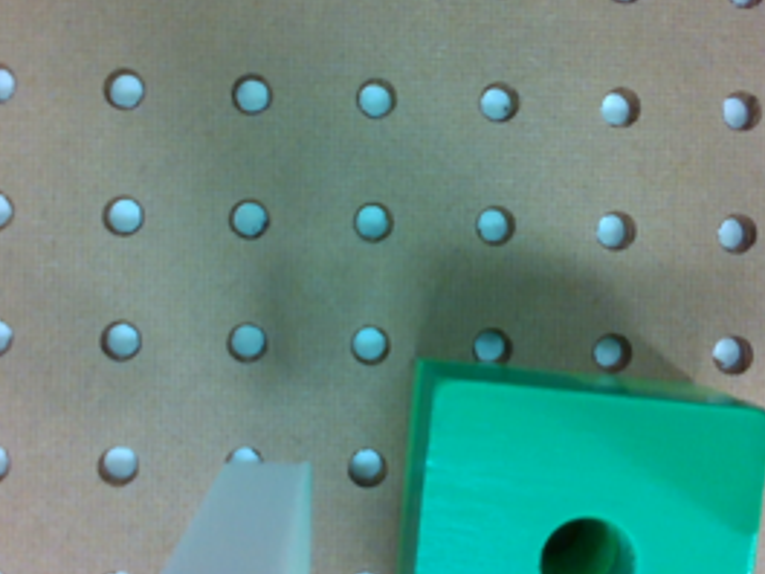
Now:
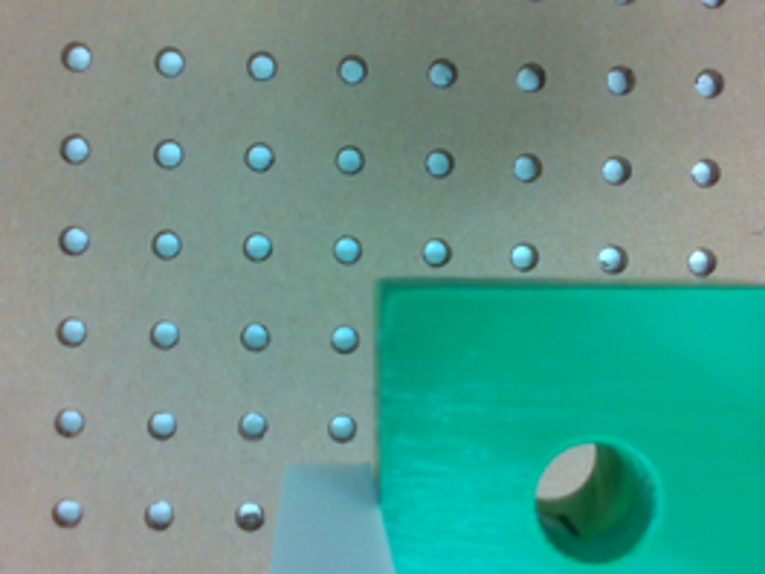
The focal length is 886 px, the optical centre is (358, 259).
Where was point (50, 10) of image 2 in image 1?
out of view
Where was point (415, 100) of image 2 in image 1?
[463, 139]
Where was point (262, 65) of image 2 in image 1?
[252, 92]
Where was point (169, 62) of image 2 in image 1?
[124, 89]
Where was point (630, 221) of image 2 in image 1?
[756, 303]
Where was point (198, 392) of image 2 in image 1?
[166, 544]
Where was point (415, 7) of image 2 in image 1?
[462, 12]
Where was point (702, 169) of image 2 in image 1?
out of view
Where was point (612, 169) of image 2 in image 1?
[731, 231]
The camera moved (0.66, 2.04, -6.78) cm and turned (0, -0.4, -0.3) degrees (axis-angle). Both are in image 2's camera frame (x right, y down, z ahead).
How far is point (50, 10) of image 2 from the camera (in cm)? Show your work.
Same point in image 1: out of view, so can't triangulate
Depth ≈ 24.5 cm
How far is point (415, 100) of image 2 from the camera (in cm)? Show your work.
Same point in image 1: (463, 139)
Lens distortion: small
Without the rotation = (463, 139) rotated by (0, 0.4, 0.3) degrees = (470, 139)
Parallax in x = 470 - 415 = 55 px
Pixels from centre = 470 - 358 = 112 px
Depth = (focal length · move right - pixels from centre · move ahead) / parallax = (886 · 0.66 - 112 · (-6.78)) / 55 = (584.76 - (-759.36)) / 55 = 1344.12 / 55 = 24.4 cm
